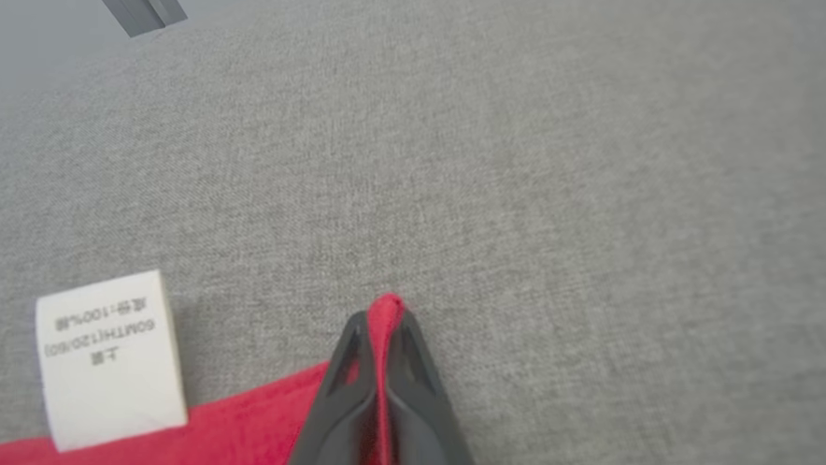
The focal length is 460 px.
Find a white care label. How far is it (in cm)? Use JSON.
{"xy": [106, 333], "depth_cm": 9.6}
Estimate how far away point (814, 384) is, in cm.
7.2
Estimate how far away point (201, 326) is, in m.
0.105
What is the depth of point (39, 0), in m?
0.487
